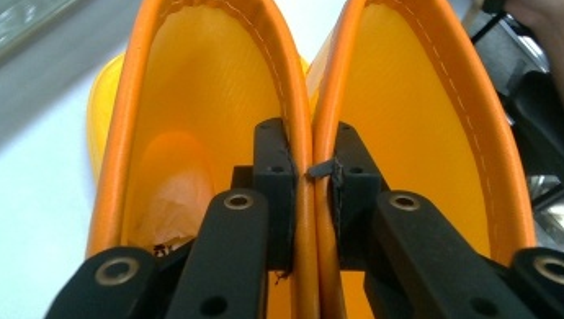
<question>Find which of point column 331, row 94 and point column 541, row 31 lies farther from the camera.</question>
<answer>Point column 541, row 31</answer>
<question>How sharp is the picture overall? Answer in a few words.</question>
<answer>Slightly soft and low resolution</answer>
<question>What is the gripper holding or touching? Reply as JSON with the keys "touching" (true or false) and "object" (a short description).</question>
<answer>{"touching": true, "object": "the adjoining rims of two orange-yellow boot-like items"}</answer>
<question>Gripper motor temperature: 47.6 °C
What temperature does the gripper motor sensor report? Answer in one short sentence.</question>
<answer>The gripper motor temperature is 47.6 °C.</answer>
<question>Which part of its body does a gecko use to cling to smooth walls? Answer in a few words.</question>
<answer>Its toe pads</answer>
<question>So which is further, point column 182, row 313 or the boots at pixel column 311, row 154?</question>
<answer>The boots at pixel column 311, row 154</answer>
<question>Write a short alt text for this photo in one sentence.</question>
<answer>Black robot gripper fingers reach into a pair of orange-yellow items that look like boots, above a pale surface.</answer>
<question>How far away from the viewer does point column 525, row 46 sit? (in inches) No need to be exact.</question>
<answer>About 58 in</answer>
